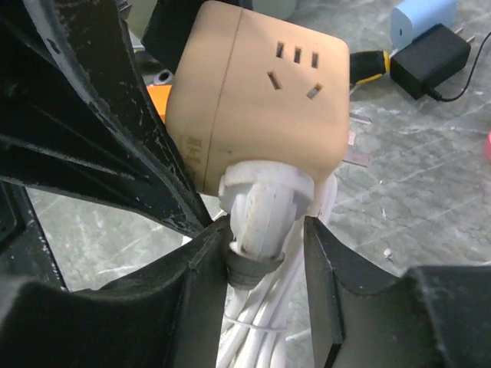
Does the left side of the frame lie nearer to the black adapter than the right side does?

no

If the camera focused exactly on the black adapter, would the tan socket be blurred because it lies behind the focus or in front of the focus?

in front of the focus

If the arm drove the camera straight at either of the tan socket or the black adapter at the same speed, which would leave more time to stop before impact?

the black adapter

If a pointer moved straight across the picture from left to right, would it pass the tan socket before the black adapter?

yes

